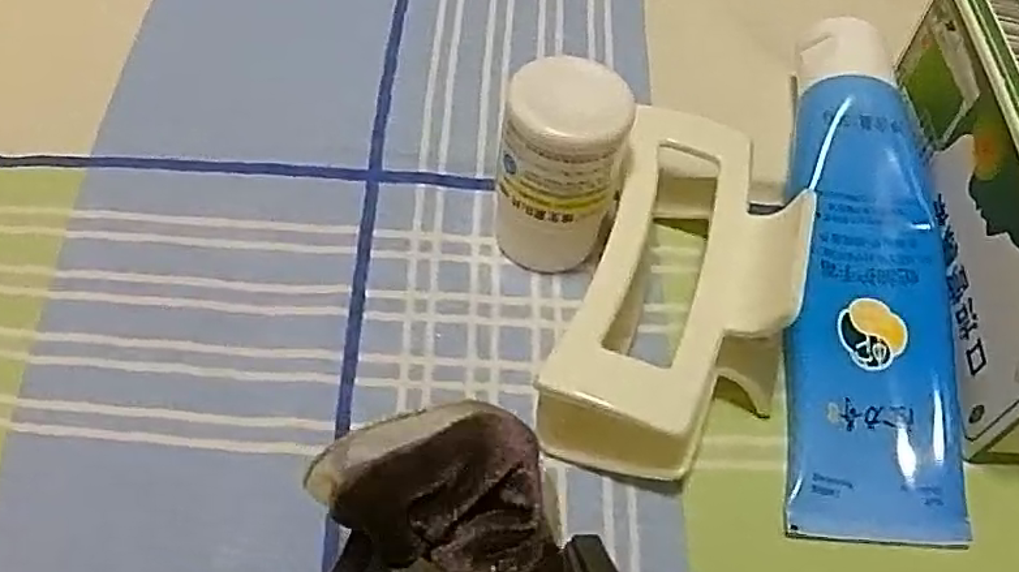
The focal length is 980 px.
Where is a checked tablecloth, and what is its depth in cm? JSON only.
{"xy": [271, 41], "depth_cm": 26.5}
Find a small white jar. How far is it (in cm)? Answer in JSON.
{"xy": [564, 164], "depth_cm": 20.1}
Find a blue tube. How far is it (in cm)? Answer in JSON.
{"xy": [873, 308], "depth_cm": 21.9}
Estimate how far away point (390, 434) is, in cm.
14.3
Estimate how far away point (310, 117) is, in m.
0.25
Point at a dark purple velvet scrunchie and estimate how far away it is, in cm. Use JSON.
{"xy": [473, 568], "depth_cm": 13.6}
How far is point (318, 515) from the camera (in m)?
0.19
